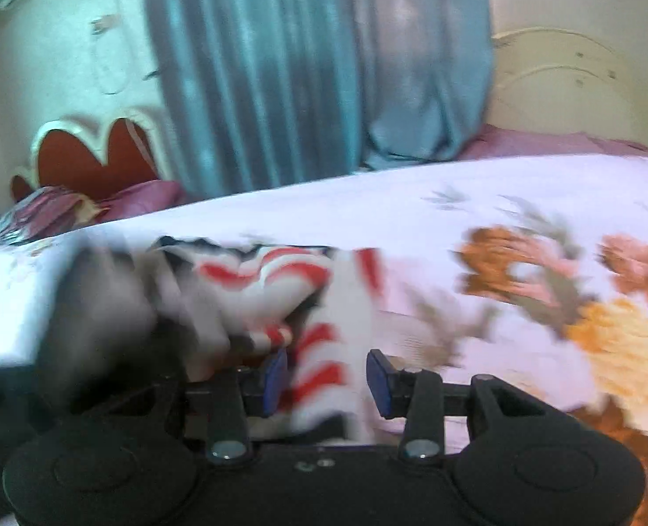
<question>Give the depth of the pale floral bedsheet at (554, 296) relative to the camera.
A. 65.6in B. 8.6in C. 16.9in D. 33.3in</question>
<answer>B.</answer>
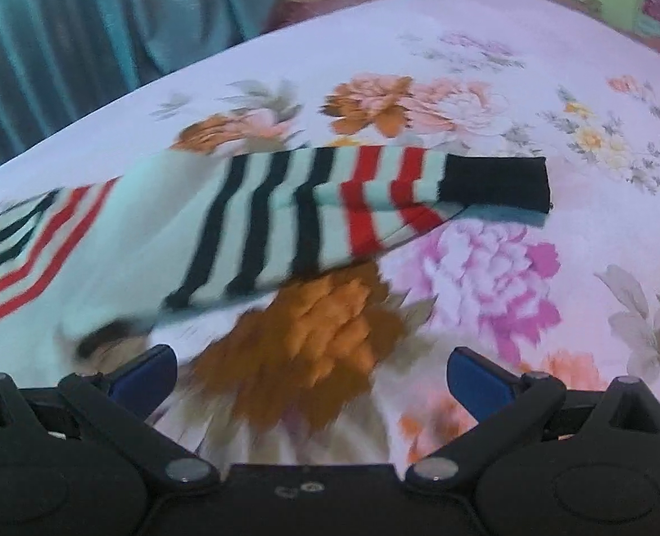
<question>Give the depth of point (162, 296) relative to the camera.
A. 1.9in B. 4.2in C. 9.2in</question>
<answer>C.</answer>
